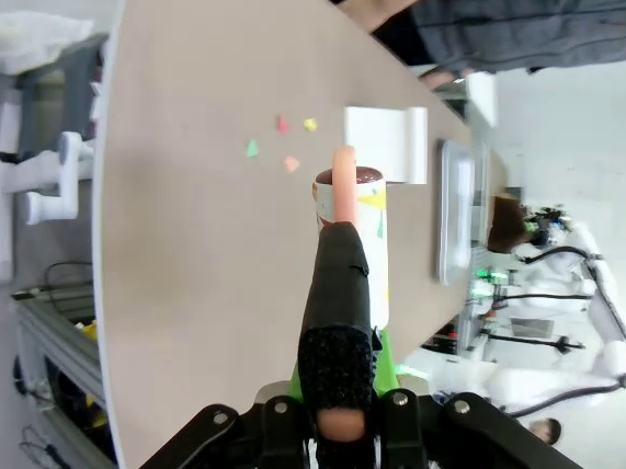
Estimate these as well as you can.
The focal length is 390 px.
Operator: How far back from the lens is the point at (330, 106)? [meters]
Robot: 0.500 meters
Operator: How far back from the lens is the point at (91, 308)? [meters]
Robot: 0.858 meters
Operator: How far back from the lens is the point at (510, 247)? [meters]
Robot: 1.019 meters
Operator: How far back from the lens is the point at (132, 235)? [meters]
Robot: 0.279 meters
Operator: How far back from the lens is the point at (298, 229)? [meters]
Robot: 0.457 meters
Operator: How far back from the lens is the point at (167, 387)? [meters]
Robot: 0.308 meters
